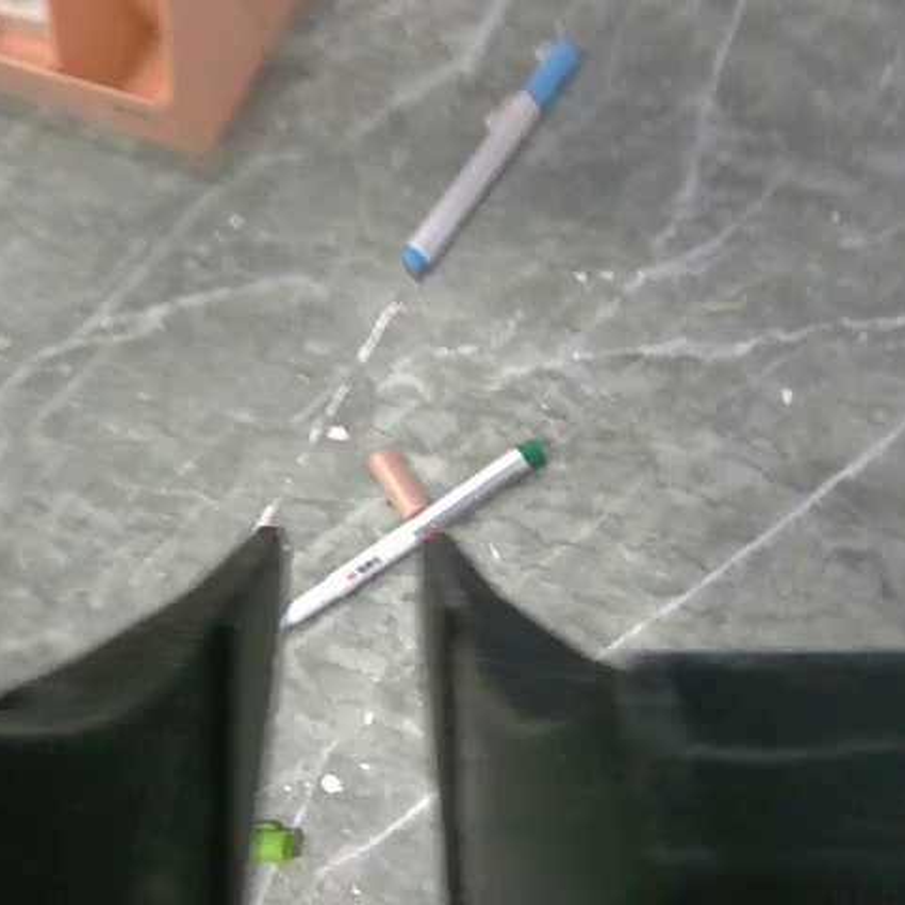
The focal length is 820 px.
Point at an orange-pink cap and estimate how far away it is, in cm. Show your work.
Pixel: (396, 483)
Endpoints: (378, 451), (419, 512)
Span in the image = sqrt((419 - 378)^2 + (512 - 451)^2) = 73 px
Physical span ≈ 3.1 cm
Distance from the camera = focal length * physical span / span in the image = 820 * 3.1 / 73 = 34.8 cm
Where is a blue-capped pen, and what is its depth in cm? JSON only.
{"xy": [489, 159], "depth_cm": 35.9}
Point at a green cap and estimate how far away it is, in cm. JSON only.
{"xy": [276, 843], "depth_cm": 31.0}
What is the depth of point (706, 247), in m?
0.33
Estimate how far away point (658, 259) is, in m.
0.33
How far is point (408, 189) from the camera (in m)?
0.38
